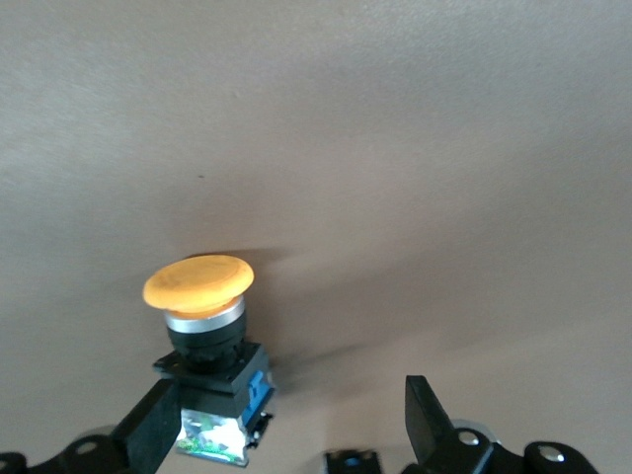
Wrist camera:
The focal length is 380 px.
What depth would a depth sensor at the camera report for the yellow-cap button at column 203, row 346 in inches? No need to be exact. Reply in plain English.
It's roughly 5 in from the lens.
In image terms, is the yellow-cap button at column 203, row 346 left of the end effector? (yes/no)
yes
